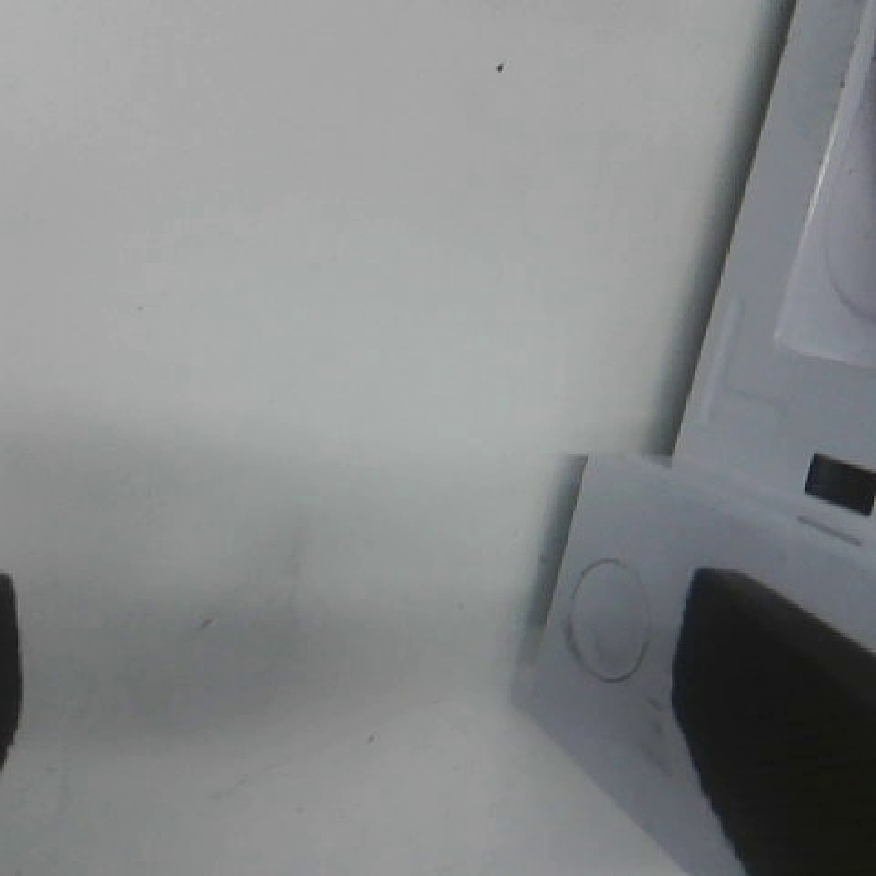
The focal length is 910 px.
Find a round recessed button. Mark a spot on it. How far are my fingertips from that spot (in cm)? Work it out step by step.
Where the fingertips would meet: at (351, 639), depth ≈ 12.0 cm
Round recessed button: at (608, 612), depth ≈ 28.3 cm
Ahead = object depth - fingertip depth = 28.3 - 12.0 = 16.3 cm
Right of the fingertips ≈ 8.0 cm
Down from the fingertips ≈ 3.4 cm
Distance = √(ahead² + right² + down²) = √(16.3² + 8.0² + 3.4²) = 18.5 cm
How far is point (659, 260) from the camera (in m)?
0.320
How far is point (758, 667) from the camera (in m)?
0.102
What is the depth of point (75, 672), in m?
0.276
